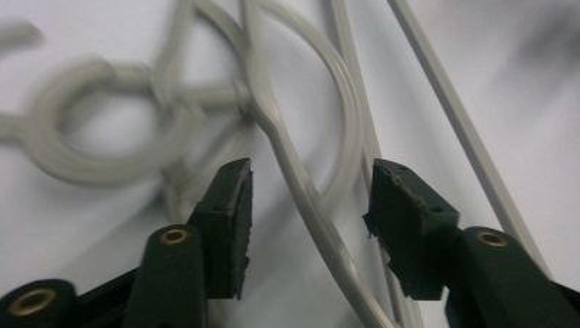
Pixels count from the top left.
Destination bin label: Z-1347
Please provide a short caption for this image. Black gripper jaws near grey hanger-like pieces
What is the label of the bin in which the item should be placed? Z-1347
Tell me how far into the scene the spot at pixel <279, 23> sits, measured from the camera. Measure in centimeters. 19.2
Determine the distance from the spot at pixel <166, 38> to the spot at pixel <205, 220>. Measure in centimeters. 13.2
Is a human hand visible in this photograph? No, there is no human hand visible in the photograph.
Tell me the distance between the camera and the spot at pixel <205, 220>. Measure in centimeters. 7.1
What's the additional depth of the spot at pixel <219, 32> compared with the hooks at <88, 135>? Measure in centimeters. 3.8
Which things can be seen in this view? The view contains two black gripper jaws, several grey rods and curved pieces resembling hangers, and a pale surface.
